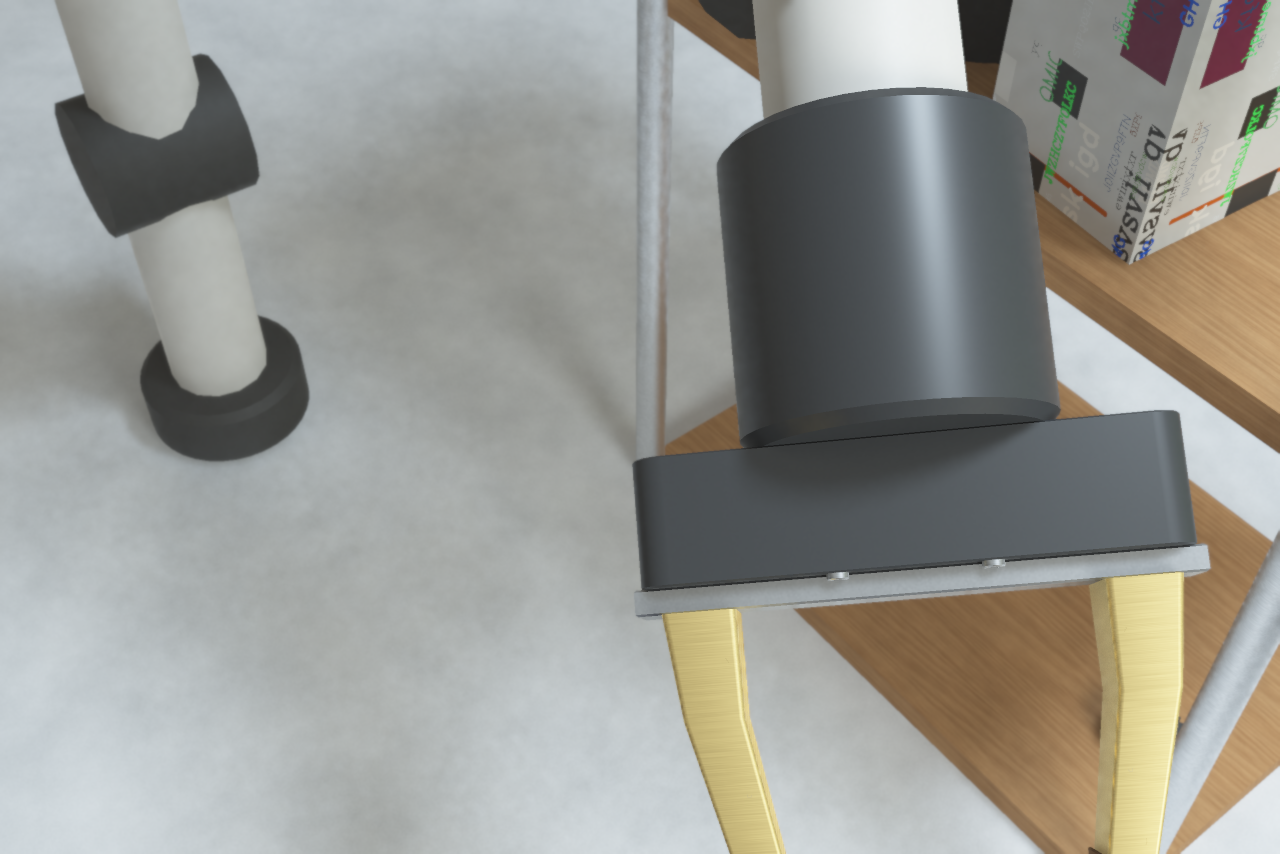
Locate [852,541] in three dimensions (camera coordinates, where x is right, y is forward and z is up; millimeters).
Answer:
(47, 342, -25)

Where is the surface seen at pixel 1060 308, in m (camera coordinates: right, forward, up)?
(0.240, 0.891, 0.068)

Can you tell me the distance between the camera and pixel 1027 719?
694 mm

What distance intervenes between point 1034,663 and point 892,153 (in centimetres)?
43.6

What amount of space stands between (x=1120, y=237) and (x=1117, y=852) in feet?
0.717

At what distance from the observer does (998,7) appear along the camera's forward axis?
0.539 metres

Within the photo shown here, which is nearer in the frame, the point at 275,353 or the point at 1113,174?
the point at 1113,174

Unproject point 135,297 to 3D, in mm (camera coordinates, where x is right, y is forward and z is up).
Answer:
(-290, 895, 74)

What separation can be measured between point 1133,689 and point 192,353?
1.826 ft

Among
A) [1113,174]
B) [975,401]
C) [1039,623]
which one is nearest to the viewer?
[975,401]

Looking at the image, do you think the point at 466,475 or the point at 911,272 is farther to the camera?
the point at 466,475

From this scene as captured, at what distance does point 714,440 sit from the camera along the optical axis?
805 millimetres

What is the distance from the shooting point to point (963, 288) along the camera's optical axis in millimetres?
328

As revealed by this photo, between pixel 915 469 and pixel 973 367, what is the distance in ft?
0.097

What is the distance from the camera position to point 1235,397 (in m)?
0.454

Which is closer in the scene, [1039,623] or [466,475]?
[1039,623]

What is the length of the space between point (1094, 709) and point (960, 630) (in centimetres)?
6.9

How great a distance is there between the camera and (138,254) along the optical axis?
734 mm

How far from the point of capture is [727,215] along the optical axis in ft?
1.176

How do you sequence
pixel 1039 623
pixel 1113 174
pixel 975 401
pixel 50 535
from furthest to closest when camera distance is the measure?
pixel 50 535 > pixel 1039 623 > pixel 1113 174 > pixel 975 401

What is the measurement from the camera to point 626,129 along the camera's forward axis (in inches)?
39.41

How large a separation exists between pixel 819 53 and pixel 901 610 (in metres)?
0.426

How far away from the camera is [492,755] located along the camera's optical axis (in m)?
0.696
